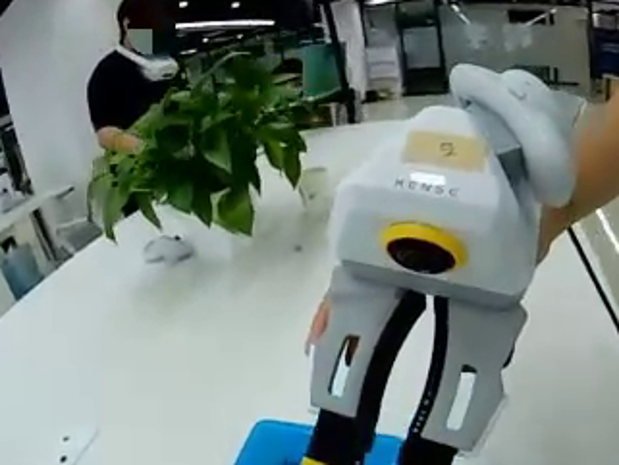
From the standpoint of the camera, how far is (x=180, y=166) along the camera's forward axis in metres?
0.584

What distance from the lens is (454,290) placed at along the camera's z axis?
151 mm

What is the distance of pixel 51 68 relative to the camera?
2.728 metres

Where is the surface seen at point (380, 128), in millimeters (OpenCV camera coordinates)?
(269, -414, 1550)

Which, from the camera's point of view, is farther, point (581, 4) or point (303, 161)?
point (581, 4)

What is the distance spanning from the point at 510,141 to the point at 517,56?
654.3 cm

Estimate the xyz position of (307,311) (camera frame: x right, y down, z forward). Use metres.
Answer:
(-0.003, 0.102, 0.520)

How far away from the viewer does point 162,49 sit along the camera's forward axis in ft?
4.754

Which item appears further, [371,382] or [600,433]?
[600,433]

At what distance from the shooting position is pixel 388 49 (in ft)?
20.233

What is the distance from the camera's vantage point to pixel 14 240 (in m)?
3.329

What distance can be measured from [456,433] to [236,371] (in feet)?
1.136

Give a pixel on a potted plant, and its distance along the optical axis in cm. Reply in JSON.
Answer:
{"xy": [205, 147], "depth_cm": 55.6}

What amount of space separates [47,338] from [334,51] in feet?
5.345

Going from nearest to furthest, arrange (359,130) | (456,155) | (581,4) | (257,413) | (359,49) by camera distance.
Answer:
(456,155) → (257,413) → (359,130) → (581,4) → (359,49)

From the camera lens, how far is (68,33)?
2676 millimetres

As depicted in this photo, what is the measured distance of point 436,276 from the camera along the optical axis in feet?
0.459

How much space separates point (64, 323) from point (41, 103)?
310.3cm
